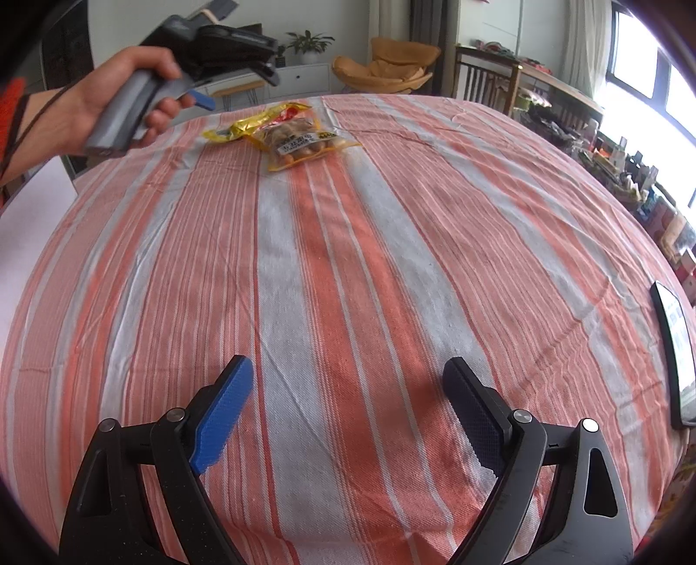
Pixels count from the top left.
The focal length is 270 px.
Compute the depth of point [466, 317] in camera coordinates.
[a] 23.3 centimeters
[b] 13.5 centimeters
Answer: b
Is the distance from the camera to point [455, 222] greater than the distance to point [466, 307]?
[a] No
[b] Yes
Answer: b
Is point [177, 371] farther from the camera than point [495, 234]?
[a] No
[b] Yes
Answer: a
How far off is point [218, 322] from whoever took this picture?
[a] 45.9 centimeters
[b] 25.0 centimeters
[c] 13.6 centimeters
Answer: c
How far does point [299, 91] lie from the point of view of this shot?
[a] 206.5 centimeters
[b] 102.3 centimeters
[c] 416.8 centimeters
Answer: a
